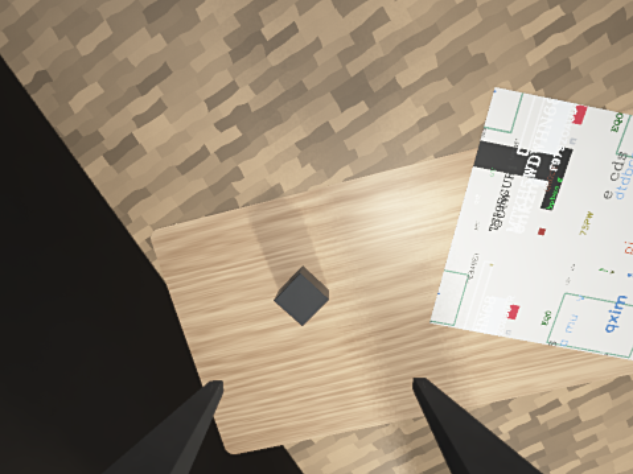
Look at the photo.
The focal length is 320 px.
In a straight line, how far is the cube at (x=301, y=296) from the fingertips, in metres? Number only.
0.131

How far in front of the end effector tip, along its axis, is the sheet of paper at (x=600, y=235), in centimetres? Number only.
15.8

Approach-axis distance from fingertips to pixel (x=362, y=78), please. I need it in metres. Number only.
0.167

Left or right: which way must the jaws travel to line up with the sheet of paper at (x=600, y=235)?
right

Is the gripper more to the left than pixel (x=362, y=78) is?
Yes

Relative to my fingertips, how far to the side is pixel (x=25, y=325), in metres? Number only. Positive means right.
-0.276

